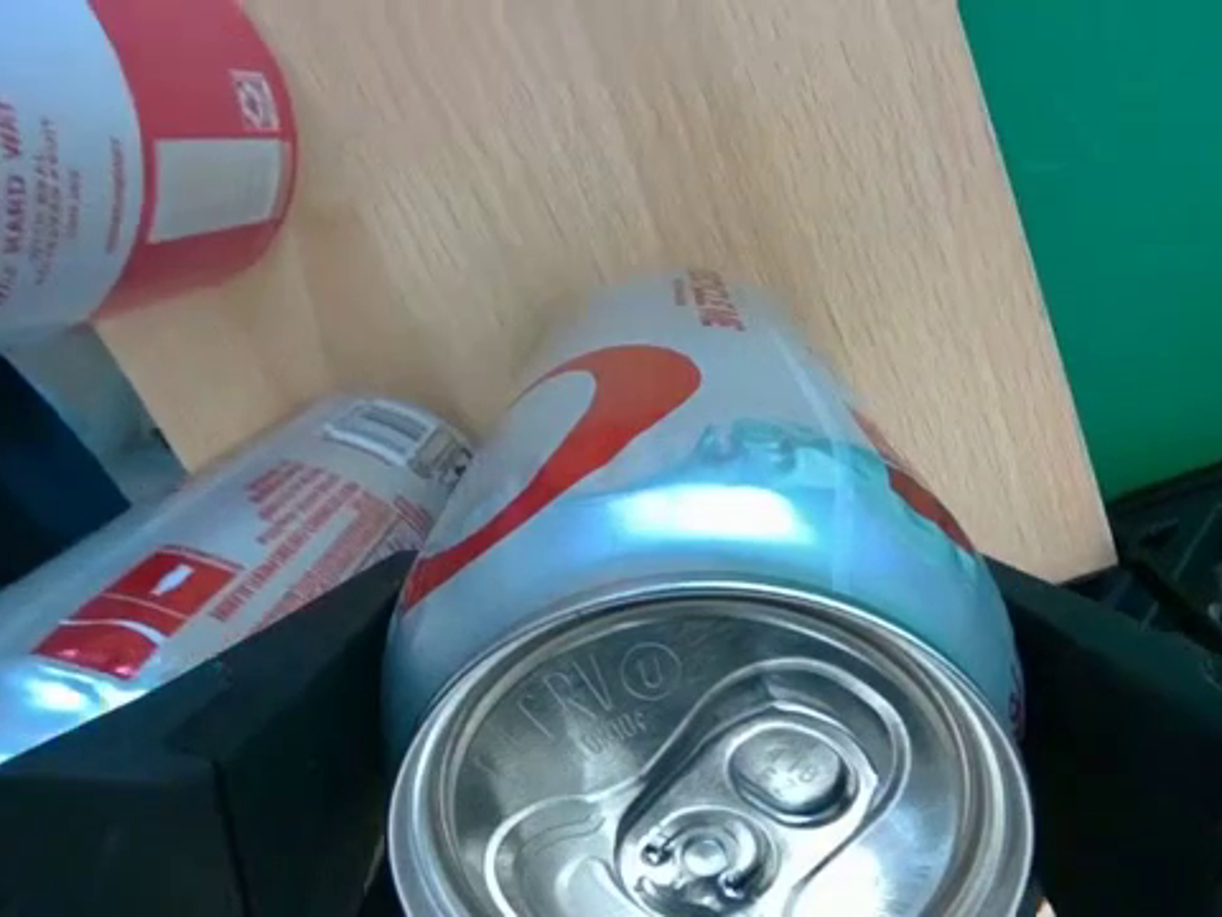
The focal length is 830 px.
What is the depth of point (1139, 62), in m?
0.195
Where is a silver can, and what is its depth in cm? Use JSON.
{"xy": [706, 666], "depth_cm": 7.3}
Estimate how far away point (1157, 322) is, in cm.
21.7
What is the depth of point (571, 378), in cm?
10.6
